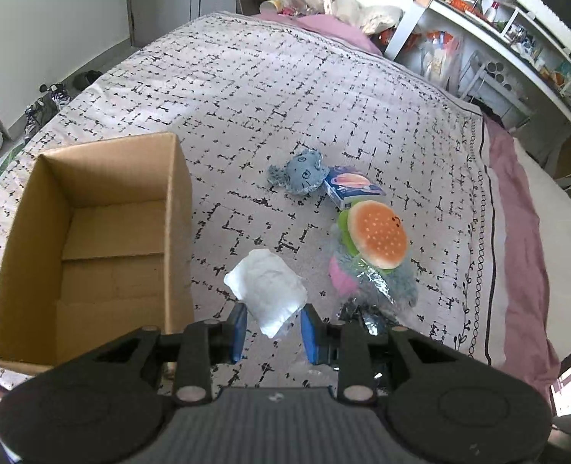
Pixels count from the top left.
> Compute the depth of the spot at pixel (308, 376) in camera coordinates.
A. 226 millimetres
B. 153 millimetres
A.
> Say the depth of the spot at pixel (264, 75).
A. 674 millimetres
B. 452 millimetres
B.
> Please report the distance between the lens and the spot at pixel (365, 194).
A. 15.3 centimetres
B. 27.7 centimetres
B.
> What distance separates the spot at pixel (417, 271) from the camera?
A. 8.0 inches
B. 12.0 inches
B.
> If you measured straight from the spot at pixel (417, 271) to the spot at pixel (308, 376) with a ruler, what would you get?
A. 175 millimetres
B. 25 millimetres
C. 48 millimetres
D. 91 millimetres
A.
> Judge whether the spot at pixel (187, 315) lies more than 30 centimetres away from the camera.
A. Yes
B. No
B.
